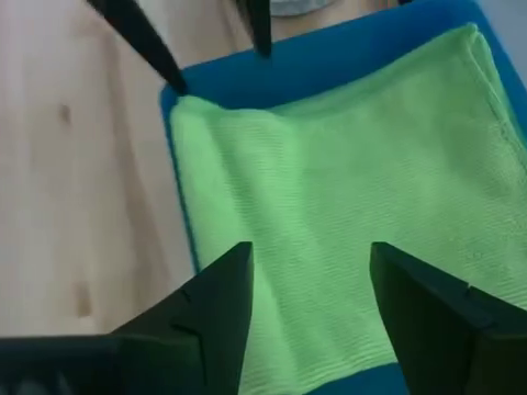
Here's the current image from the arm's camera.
Question: Right or left: which direction should I push the green towel @ (390, 160) to close its gap with the photo's centre line?
Answer: left

Question: If you had to point to where the green towel @ (390, 160) is, would you point right or left of centre?
Answer: right

